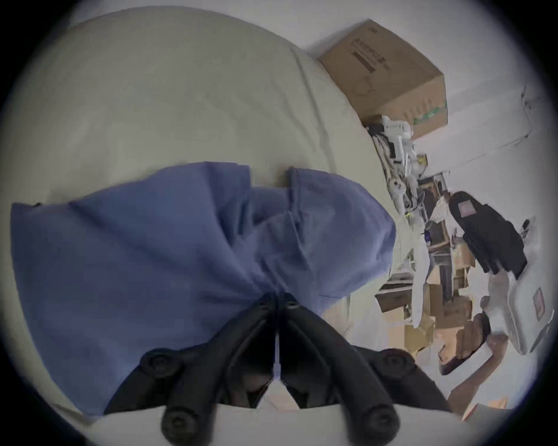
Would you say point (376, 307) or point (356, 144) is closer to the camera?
point (376, 307)

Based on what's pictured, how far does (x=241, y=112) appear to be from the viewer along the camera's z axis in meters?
0.182

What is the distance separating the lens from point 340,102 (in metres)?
0.504

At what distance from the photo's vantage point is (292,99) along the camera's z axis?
0.886 feet

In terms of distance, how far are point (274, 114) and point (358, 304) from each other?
323mm

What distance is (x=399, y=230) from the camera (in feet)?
1.454

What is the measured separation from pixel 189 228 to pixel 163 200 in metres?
0.027

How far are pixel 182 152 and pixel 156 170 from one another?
29mm

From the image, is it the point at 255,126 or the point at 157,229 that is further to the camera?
the point at 255,126

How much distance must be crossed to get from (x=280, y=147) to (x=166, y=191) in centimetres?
15.4

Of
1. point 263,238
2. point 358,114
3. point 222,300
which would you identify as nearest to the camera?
point 222,300

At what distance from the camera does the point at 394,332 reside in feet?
2.458

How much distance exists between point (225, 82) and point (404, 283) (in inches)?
46.42

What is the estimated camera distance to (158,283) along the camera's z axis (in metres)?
0.089

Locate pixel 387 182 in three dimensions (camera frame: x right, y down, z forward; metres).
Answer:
(0.390, -0.148, 0.514)

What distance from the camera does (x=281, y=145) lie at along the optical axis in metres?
0.206

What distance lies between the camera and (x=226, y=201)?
0.429 ft

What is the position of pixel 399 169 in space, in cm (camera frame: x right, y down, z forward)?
(51.9, -23.5, 58.2)

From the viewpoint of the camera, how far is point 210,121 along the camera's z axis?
6.01 inches

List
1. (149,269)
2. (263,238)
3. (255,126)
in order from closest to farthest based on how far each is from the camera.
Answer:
(149,269)
(263,238)
(255,126)

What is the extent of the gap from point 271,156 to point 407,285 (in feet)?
3.517

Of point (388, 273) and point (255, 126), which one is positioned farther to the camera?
point (388, 273)

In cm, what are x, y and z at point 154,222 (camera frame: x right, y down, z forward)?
(-8.2, -0.1, 9.2)
